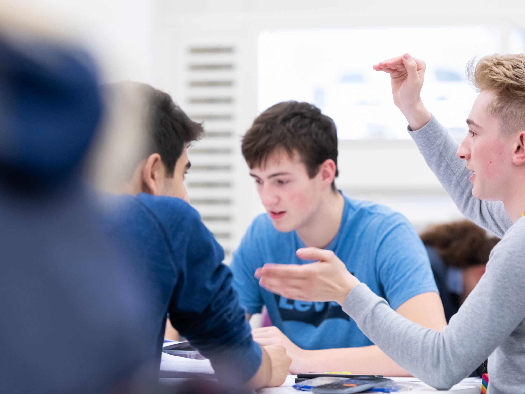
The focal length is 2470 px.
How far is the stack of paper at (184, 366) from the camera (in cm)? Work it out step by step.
Edge pixels: (159, 366), (214, 370)
True span ~ 9.9 cm
Span in pixels = sqrt((214 - 159)**2 + (370 - 366)**2) = 55 px
Depth = focal length * true span / span in pixels = 2470 * 9.9 / 55 = 444.6 cm
